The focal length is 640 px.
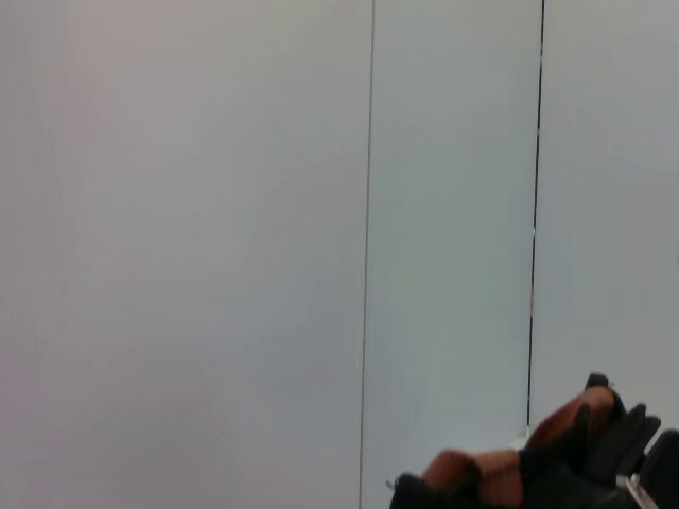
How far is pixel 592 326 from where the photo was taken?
85.7cm

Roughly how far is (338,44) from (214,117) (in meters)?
0.14

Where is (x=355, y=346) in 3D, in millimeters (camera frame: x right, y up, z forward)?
(24, -89, 647)

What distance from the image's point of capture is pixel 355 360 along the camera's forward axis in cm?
65.0

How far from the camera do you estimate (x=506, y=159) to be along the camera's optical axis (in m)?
0.81

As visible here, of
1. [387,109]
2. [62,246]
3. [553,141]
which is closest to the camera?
[62,246]

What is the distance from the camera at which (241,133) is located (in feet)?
1.75

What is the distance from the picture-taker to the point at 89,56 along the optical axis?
459mm

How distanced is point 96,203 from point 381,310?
30.5 cm

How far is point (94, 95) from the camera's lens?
0.46 m

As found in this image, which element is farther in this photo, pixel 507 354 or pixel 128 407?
pixel 507 354

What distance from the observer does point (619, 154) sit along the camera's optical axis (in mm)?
821

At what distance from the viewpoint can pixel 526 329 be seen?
88.8 cm

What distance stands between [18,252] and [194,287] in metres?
0.13

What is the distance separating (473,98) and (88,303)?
47.6cm

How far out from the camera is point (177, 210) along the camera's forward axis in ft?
1.67

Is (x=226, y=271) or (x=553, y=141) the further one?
(x=553, y=141)

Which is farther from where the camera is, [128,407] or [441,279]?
[441,279]

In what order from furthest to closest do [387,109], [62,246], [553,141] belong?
[553,141] → [387,109] → [62,246]

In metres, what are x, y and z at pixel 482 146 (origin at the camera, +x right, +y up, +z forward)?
(0.176, 0.130, 0.762)

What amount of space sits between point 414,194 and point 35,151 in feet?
1.21

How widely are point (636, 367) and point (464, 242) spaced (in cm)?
29.2

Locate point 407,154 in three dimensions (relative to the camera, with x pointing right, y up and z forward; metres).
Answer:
(0.077, 0.106, 0.662)
